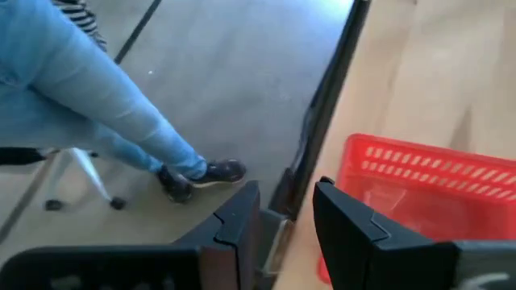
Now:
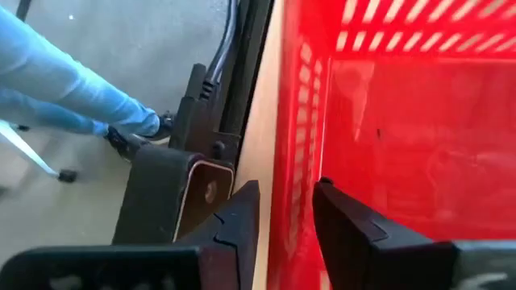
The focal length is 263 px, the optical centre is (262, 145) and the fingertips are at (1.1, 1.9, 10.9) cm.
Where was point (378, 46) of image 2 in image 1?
[391, 172]
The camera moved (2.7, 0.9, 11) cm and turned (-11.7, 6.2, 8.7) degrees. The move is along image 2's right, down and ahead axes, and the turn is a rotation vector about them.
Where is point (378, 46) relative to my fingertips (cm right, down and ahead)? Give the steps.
In image 1: (391, 172)
Lens distortion: small
Corrected for the turn = (391, 172) rotated by (11.7, -6.2, -8.7) degrees = (357, 101)
Shift in y = 101 - 46 = 55 px
Pixels from centre = 101 - 145 = -44 px
Depth = (focal length × move down - pixels from centre × move ahead) / shift = (263 × 0.9 - (-44) × 11) / 55 = (236.7 - (-484)) / 55 = 720.7 / 55 = 13.1 cm
Right of the camera = (x - centre x) × depth / focal length = (378 - 262) × 13.1 / 263 = 5.8 cm
Down from the camera = (y - centre y) × depth / focal length = (46 - 145) × 13.1 / 263 = -4.9 cm
Offset = (right, down, depth) - fingertips = (5.8, -4.9, 13.1) - (1.1, 1.9, 10.9) = (4.7, -6.8, 2.2) cm
Would the fingertips close on that exact spot? no
